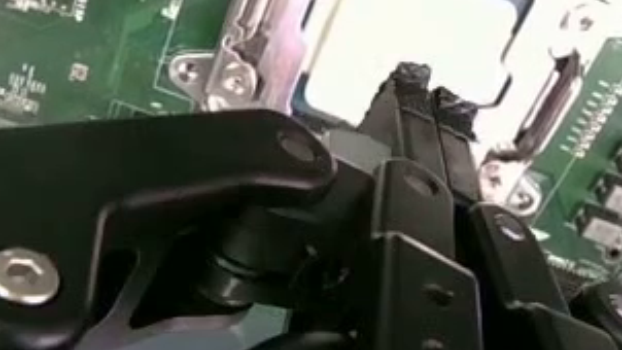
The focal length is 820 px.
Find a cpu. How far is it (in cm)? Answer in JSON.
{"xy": [406, 23], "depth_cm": 18.7}
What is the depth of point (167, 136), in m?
0.100
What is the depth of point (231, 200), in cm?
10.1
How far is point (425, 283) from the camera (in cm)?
9.3
